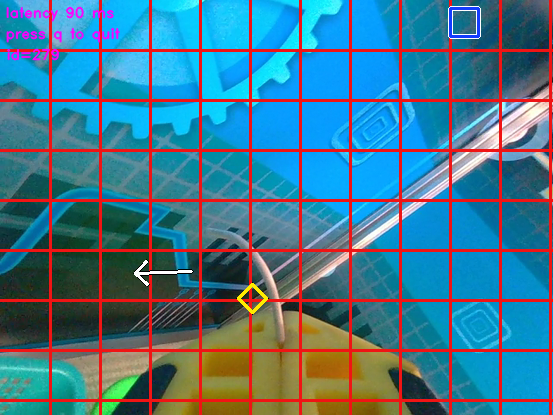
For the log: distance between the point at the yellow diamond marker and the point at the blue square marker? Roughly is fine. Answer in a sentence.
distance from the point at the yellow diamond marker to the point at the blue square marker is roughly 649 millimeters

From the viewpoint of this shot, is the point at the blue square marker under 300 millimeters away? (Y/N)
N

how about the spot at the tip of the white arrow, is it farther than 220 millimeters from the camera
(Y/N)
Y

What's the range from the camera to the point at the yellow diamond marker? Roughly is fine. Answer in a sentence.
The range from the camera to the point at the yellow diamond marker is 789 millimeters.

